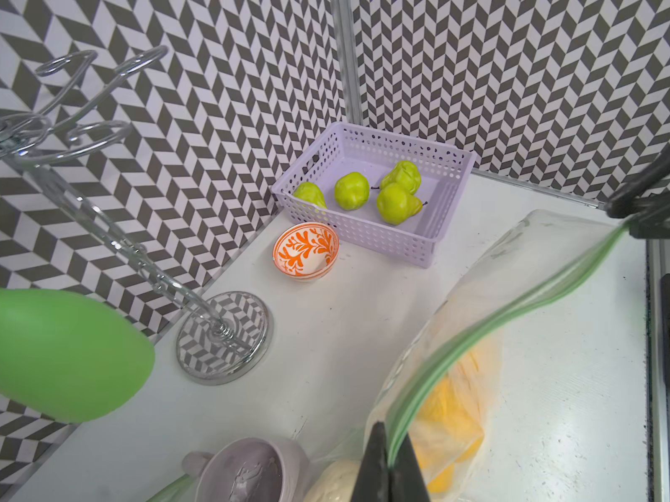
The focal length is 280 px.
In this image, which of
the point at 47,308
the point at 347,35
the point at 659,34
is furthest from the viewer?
the point at 347,35

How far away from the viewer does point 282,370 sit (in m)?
0.424

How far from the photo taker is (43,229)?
375 millimetres

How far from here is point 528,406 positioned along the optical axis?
337 millimetres

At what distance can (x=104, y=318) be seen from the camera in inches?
9.83

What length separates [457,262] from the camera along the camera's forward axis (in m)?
0.485

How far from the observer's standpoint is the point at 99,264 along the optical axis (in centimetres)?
42.8

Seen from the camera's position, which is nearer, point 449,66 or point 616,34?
point 616,34

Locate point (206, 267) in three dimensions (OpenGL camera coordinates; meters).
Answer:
(-0.233, -0.032, -0.560)

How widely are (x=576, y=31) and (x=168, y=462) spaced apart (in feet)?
2.813

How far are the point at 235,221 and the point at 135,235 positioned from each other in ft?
0.538

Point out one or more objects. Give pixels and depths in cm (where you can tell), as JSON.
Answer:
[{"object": "green zip strip", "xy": [492, 322]}, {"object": "lavender mug", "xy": [253, 473], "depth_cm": 33.2}]

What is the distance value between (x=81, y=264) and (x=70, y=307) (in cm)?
22.6

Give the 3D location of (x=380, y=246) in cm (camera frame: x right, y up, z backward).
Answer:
(8.8, 0.6, -50.6)

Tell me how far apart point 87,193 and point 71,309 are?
0.746 feet

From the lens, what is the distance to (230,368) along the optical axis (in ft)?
1.417

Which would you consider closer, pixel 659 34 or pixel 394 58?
pixel 659 34

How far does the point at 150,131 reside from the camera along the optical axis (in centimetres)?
43.1
